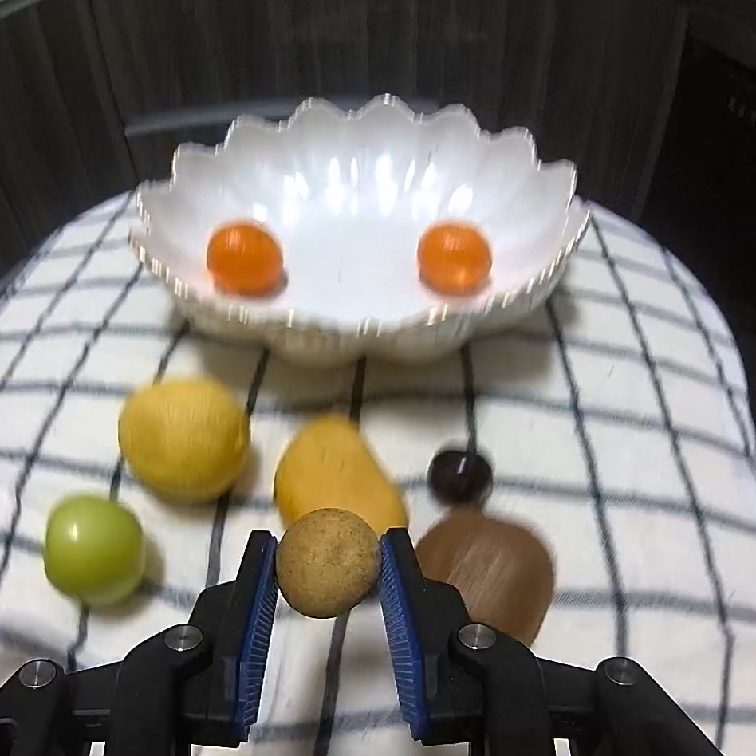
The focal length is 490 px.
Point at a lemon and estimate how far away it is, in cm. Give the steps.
Location: (184, 439)
Opposite edges: (184, 375), (184, 505)
Apparent size = 505 - 375 = 130 px
Real size ≈ 5.6 cm
Distance from the camera = focal length * real size / apparent size = 490 * 5.6 / 130 = 21.1 cm
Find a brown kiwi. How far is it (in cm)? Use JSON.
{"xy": [491, 576], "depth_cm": 14.8}
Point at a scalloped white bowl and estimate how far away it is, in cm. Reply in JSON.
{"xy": [360, 337], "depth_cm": 20.9}
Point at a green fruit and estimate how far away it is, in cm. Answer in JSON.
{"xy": [94, 558], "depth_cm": 16.9}
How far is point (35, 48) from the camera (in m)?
0.609
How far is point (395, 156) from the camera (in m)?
0.367
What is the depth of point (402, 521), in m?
0.184
